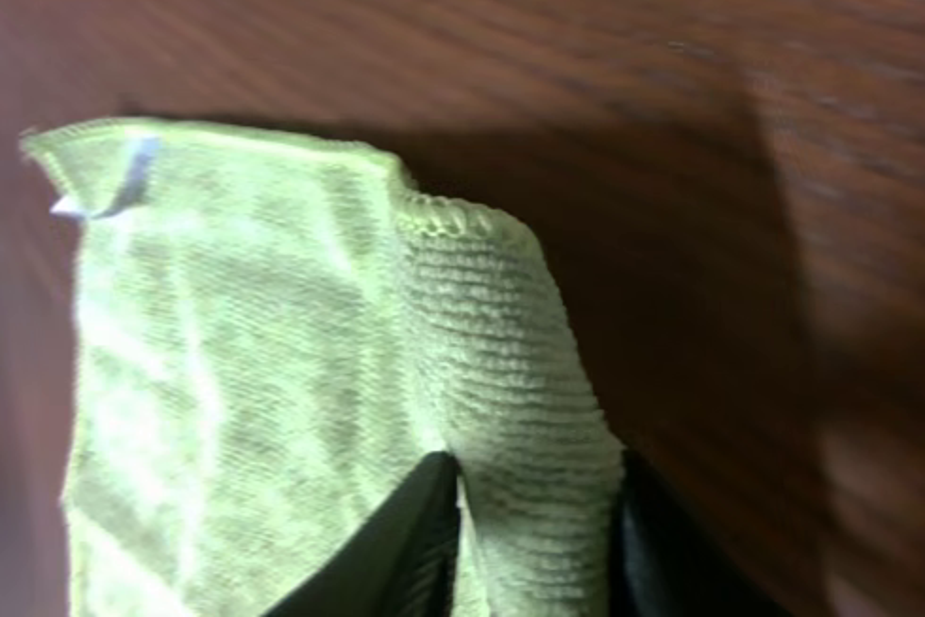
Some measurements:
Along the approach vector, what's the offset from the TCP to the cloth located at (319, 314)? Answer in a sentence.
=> Projected onto the approach axis, the distance from the fingertips to the cloth located at (319, 314) comes to 54mm.
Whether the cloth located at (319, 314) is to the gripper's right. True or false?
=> False.
